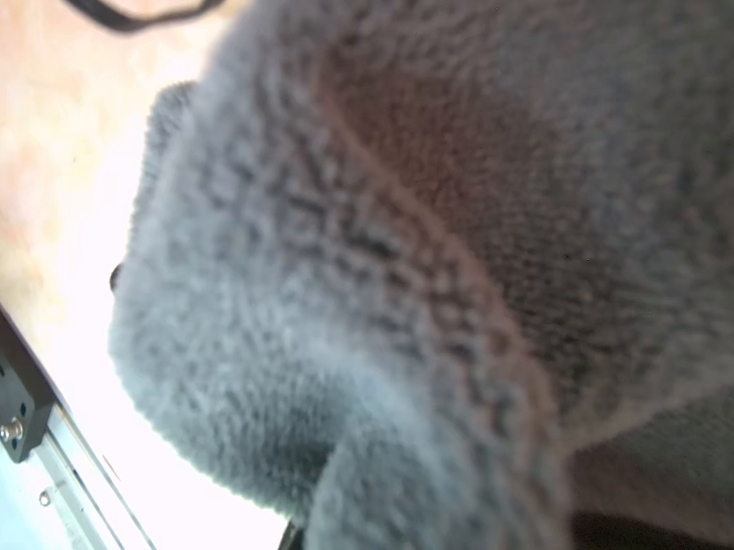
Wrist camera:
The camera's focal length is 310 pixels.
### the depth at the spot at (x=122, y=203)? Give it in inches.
5.6 in

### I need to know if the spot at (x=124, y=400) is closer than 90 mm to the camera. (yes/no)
no

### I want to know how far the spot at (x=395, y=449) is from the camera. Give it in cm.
5.4 cm

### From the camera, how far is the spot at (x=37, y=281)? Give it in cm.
18.2 cm

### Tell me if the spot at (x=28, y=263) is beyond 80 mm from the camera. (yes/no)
yes

